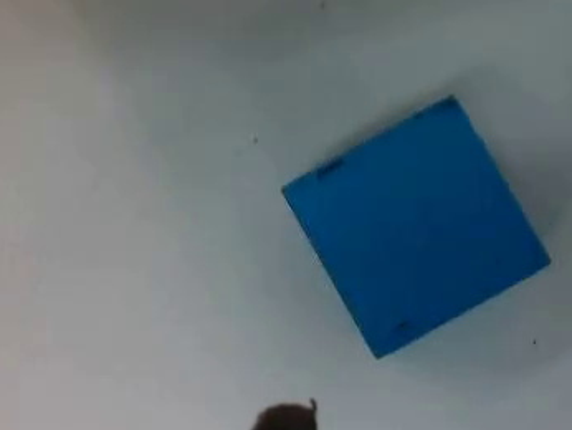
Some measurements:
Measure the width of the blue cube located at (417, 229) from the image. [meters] 0.048
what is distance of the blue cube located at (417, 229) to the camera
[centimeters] 24.4
